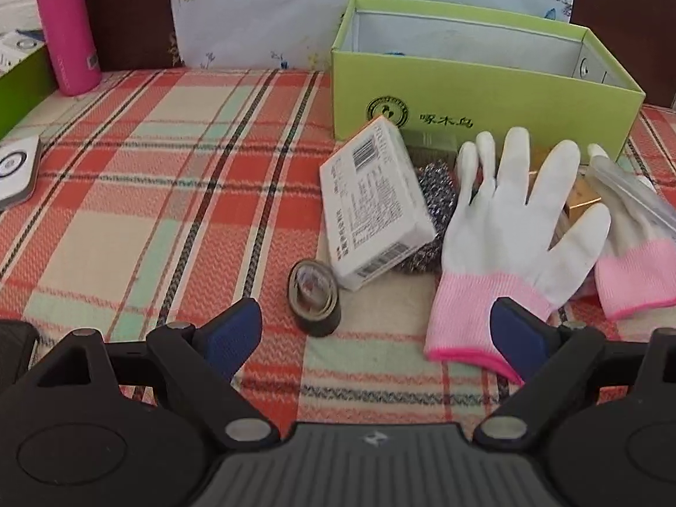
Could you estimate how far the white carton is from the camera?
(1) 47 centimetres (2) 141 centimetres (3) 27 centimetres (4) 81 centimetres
(3) 27 centimetres
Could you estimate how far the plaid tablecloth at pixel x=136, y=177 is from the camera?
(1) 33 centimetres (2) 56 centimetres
(1) 33 centimetres
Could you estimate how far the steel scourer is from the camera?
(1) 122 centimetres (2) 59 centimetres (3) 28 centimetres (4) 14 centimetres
(3) 28 centimetres
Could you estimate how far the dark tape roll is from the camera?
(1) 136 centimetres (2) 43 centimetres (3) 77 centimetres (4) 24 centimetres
(4) 24 centimetres
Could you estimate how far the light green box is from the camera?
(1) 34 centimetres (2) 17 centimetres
(1) 34 centimetres
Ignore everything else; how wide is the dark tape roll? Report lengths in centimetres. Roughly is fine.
3 centimetres
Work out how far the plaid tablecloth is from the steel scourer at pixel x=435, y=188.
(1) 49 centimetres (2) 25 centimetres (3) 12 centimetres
(2) 25 centimetres
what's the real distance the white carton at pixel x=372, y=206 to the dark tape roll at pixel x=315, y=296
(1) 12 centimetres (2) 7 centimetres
(2) 7 centimetres
